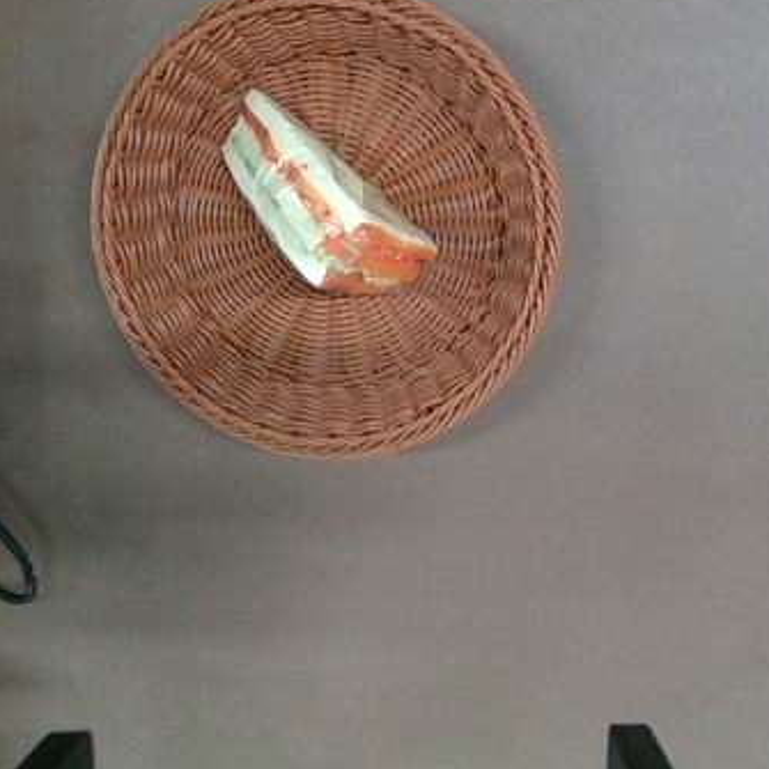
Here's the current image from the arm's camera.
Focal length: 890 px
The sandwich seen at (x=327, y=219) and the round reddish-brown woven wicker basket seen at (x=292, y=368) sit about 6.4 inches from each other.
Between the round reddish-brown woven wicker basket seen at (x=292, y=368) and the sandwich seen at (x=327, y=219), the one more in the foreground is the sandwich.
The estimated length of the sandwich seen at (x=327, y=219) is 5.8 inches.
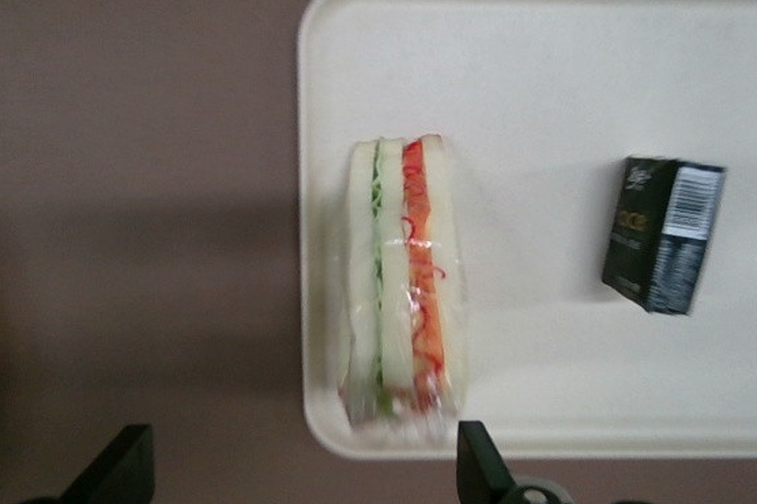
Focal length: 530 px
The estimated length of the small black packet seen at (x=669, y=198) is 2.8 inches.
